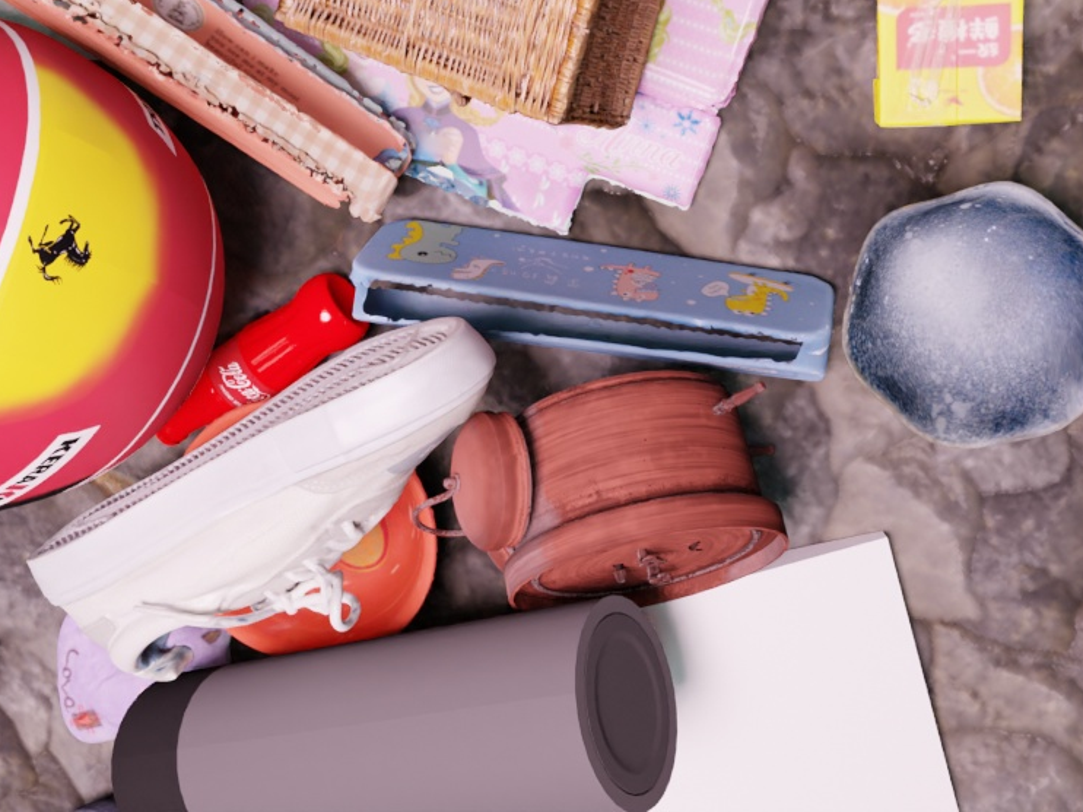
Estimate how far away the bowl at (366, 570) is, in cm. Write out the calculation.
Edges: (200, 431), (413, 619)
Actual size ≈ 13.5 cm
Size in pixels = √((413 - 200)² + (619 - 431)²) = 284 px
Focal length ≈ 1340 px
Depth = focal length × actual size / size in pixels = 1340 × 13.5 / 284 = 63.7 cm
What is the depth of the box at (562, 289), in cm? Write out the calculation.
Edges: (351, 265), (834, 329)
Actual size ≈ 21.1 cm
Size in pixels = √((834 - 351)² + (329 - 265)²) = 487 px
Depth = focal length × actual size / size in pixels = 1340 × 21.1 / 487 = 58.1 cm
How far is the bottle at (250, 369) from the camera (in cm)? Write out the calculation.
Edges: (157, 434), (352, 309)
Actual size ≈ 10.9 cm
Size in pixels = √((352 - 157)² + (434 - 309)²) = 232 px
Depth = focal length × actual size / size in pixels = 1340 × 10.9 / 232 = 63.0 cm
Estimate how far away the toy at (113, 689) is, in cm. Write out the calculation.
Edges: (56, 662), (227, 662)
Actual size ≈ 8.6 cm
Size in pixels = 227 - 56 = 171 px
Depth = focal length × actual size / size in pixels = 1340 × 8.6 / 171 = 67.4 cm
